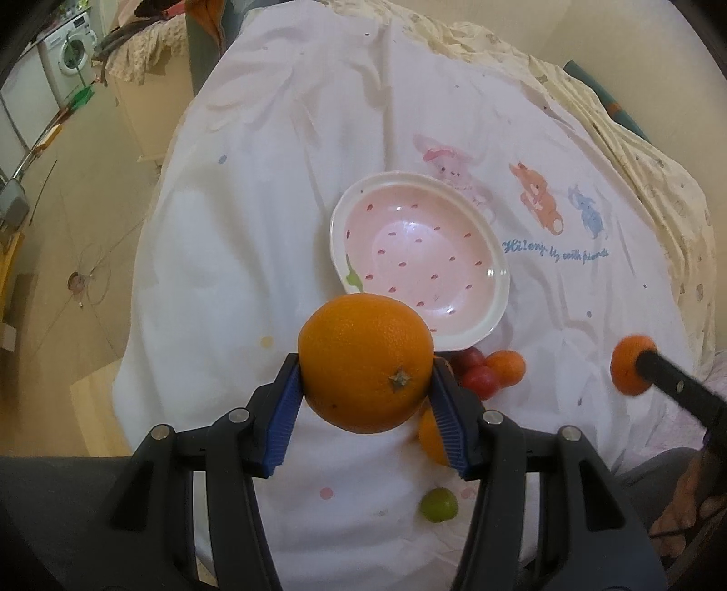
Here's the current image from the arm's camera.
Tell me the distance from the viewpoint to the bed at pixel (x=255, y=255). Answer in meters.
0.213 meters.

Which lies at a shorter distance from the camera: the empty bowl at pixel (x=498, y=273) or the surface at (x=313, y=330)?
The surface at (x=313, y=330).

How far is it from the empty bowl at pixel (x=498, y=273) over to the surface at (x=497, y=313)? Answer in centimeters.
5.1 centimeters.

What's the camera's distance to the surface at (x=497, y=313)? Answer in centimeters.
26.2 centimeters.

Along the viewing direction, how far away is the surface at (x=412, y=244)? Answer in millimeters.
294 millimeters.

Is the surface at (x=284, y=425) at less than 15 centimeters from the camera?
Yes.

